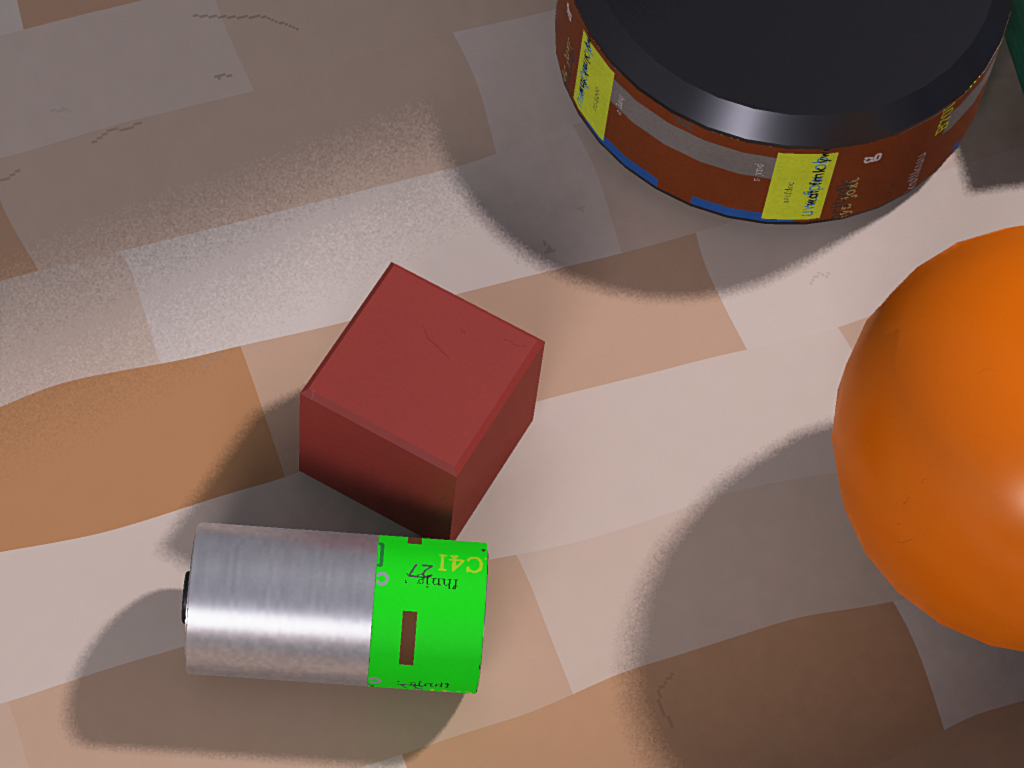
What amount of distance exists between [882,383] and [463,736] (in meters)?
0.095

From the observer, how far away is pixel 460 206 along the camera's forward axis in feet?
1.882

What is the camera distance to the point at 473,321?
52.5cm

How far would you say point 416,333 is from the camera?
1.718ft

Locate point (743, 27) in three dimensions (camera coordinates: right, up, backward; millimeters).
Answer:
(43, 66, -555)

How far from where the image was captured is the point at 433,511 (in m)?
0.527

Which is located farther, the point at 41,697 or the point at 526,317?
the point at 526,317

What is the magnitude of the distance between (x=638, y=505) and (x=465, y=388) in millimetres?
46

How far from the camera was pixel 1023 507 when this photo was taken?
1.591 feet

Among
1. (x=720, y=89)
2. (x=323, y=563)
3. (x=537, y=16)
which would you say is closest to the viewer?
(x=323, y=563)

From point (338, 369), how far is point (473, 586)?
4.5cm

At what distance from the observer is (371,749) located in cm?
51.9

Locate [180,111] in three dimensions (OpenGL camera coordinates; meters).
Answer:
(-0.064, 0.052, -0.580)

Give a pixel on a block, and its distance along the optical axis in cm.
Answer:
(419, 404), 51.7 cm

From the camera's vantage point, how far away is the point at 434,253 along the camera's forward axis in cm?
56.8

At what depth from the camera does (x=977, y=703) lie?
531 mm

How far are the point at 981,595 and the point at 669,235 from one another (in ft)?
0.362

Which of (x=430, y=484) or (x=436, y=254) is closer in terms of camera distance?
(x=430, y=484)
